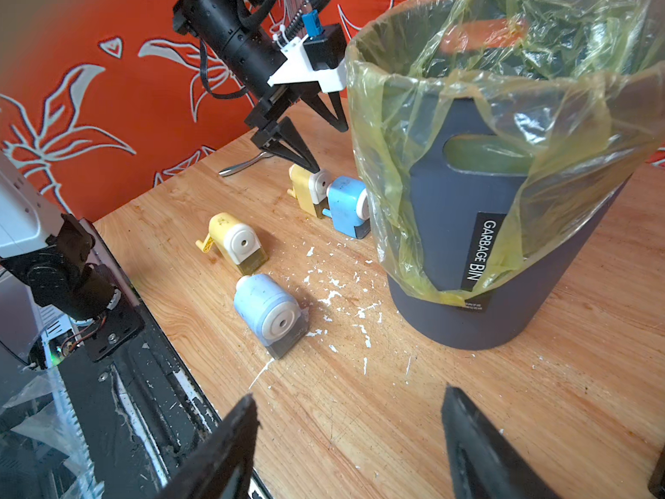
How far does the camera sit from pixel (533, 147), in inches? approximately 5 in
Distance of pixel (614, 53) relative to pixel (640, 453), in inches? approximately 13 in
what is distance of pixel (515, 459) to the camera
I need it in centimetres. approximately 7 cm
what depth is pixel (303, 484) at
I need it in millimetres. approximately 290 mm
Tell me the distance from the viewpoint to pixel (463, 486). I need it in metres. approximately 0.08 m
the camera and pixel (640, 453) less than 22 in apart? yes
